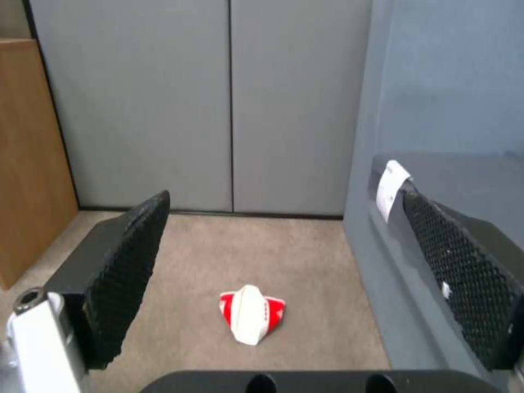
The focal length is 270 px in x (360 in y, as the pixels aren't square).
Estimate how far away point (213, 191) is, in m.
0.99
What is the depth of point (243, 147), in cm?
92.1
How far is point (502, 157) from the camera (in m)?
0.64
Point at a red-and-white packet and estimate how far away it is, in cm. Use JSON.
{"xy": [251, 314], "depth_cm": 63.0}
